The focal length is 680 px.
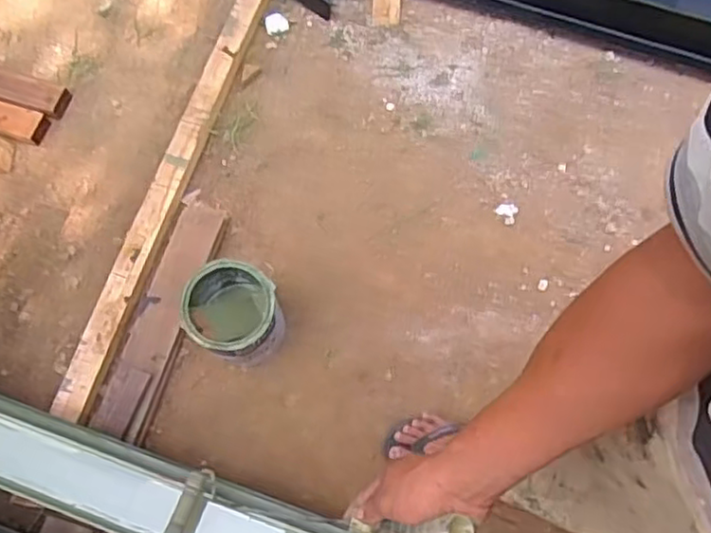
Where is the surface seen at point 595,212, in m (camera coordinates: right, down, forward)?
(0.500, -0.111, 1.420)

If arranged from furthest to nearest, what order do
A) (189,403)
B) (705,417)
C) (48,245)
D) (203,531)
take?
1. (48,245)
2. (189,403)
3. (203,531)
4. (705,417)

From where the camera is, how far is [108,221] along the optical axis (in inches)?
58.60

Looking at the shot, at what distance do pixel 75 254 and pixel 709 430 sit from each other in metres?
1.30

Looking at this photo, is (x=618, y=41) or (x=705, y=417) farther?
(x=618, y=41)

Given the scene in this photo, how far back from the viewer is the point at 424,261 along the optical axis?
140.5 centimetres

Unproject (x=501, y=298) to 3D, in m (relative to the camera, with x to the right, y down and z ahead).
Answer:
(0.294, 0.064, 1.376)

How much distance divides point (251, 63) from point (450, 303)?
72.3 centimetres

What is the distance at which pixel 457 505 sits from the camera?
0.55 meters

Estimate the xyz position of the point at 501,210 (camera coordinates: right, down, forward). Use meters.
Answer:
(0.307, -0.119, 1.437)

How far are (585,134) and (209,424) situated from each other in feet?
3.29

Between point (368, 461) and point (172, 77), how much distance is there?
0.97m

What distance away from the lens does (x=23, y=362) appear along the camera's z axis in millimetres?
1382

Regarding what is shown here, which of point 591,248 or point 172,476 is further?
point 591,248

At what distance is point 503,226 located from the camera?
142.1 cm

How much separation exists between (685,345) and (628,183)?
1.12 m

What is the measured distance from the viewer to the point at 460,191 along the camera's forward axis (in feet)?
4.74

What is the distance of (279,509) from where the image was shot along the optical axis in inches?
40.36

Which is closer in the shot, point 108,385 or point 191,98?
point 108,385

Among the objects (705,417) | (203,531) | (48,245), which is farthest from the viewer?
(48,245)

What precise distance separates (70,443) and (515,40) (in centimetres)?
124.3

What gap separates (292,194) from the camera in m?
1.48

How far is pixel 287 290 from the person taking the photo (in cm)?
140.0
